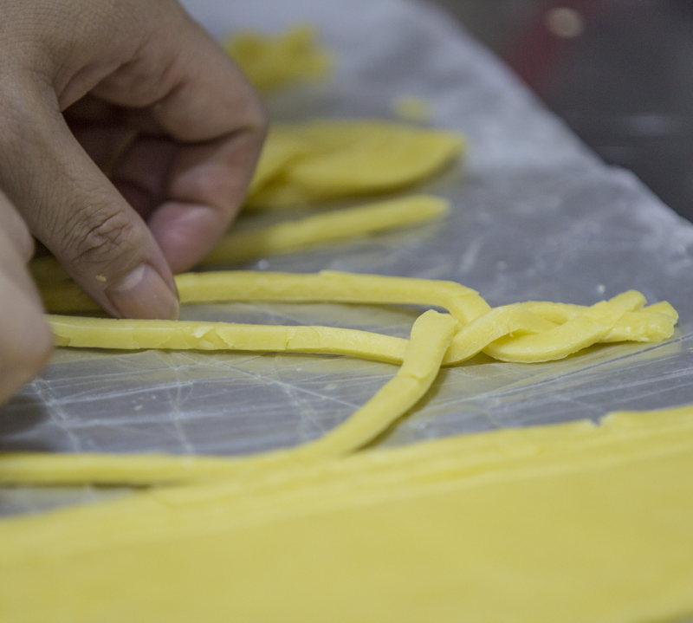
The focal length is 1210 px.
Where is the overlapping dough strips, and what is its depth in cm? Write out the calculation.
Pixel: (347, 288)
Opposite edges: (48, 305), (672, 322)
Size in the image = √((672 - 48)² + (322 - 305)²) = 624 px
Real size ≈ 17.5 cm
Depth = focal length × real size / size in the image = 1210 × 17.5 / 624 = 33.9 cm
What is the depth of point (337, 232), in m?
0.412
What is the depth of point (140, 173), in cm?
39.9
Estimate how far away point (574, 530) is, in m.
0.283
